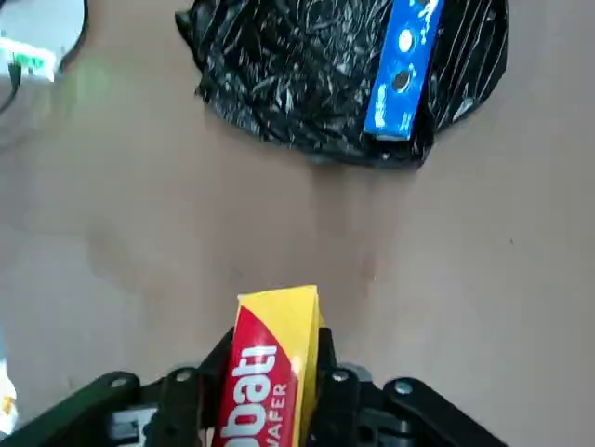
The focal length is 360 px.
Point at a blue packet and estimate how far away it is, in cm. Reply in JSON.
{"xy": [412, 30], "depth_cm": 39.0}
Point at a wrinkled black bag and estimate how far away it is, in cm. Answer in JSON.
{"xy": [288, 67], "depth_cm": 48.0}
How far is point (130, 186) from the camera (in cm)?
58.7
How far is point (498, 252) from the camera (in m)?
0.478
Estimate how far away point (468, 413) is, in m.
0.537
